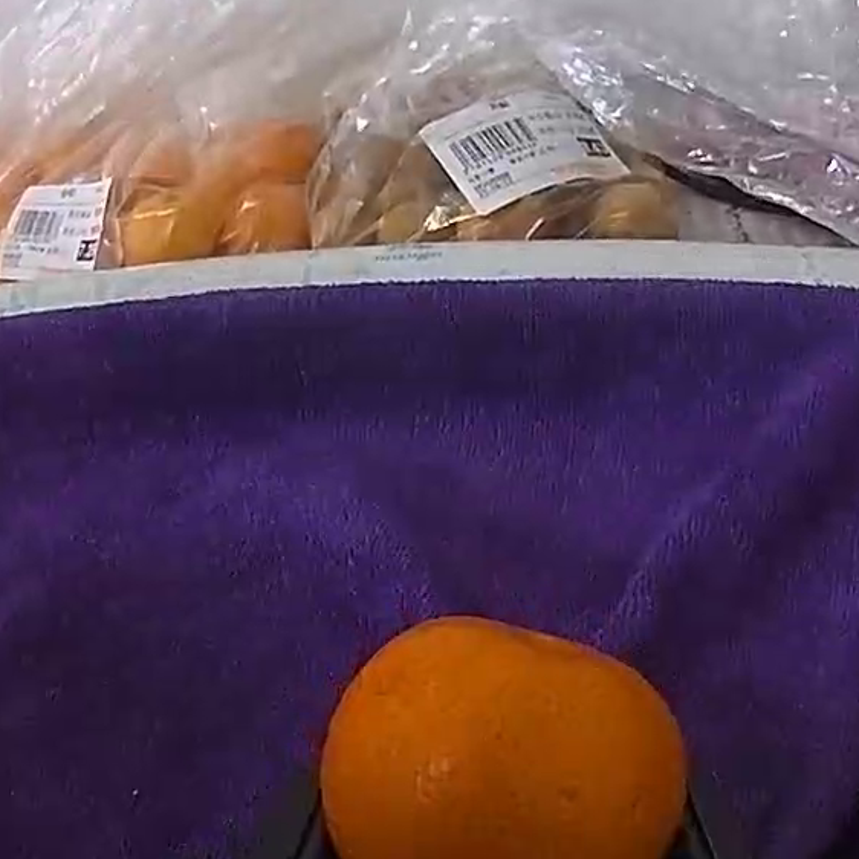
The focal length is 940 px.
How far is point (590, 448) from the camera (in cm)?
19.5
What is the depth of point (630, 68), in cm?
22.0
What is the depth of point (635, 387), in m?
0.197
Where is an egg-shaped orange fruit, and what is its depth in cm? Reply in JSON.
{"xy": [499, 775], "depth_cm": 9.8}
